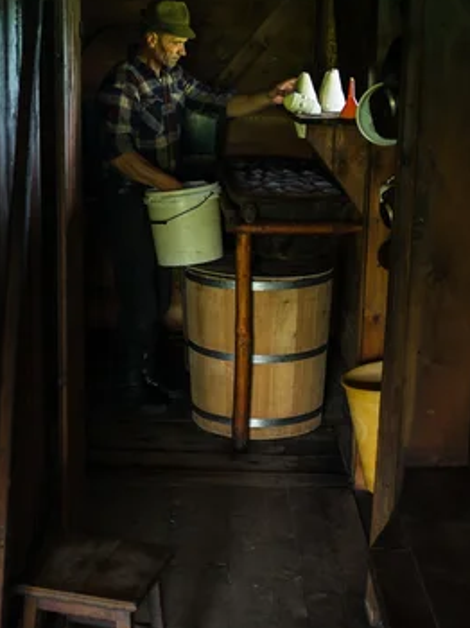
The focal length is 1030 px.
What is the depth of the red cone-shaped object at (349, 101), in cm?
581.2
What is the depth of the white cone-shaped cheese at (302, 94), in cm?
627.0
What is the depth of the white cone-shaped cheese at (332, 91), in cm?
599.6
